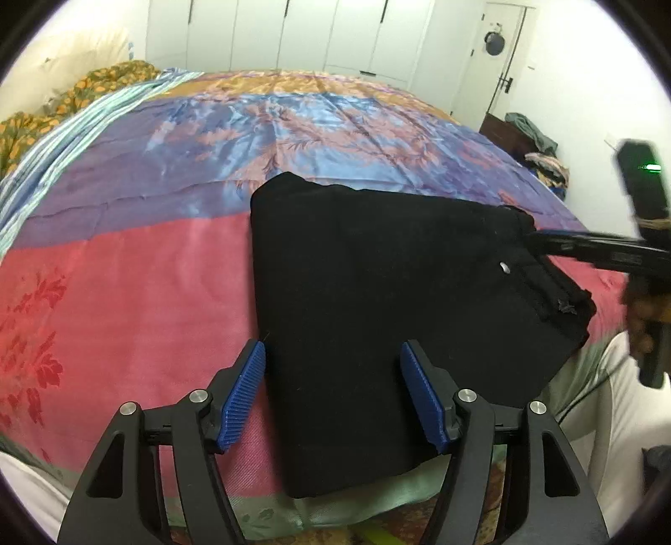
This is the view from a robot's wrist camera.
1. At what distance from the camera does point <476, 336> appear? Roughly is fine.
14cm.
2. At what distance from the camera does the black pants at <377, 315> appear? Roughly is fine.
14cm.
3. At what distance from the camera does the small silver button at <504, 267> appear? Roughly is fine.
19cm.
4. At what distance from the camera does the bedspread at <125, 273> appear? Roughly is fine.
18cm.
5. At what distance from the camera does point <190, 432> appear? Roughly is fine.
5cm.
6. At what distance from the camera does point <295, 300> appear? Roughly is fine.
14cm.
